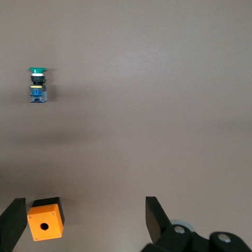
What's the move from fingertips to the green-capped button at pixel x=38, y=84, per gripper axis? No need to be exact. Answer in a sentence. Move the gripper 0.12m left, 0.12m up and 0.31m forward.
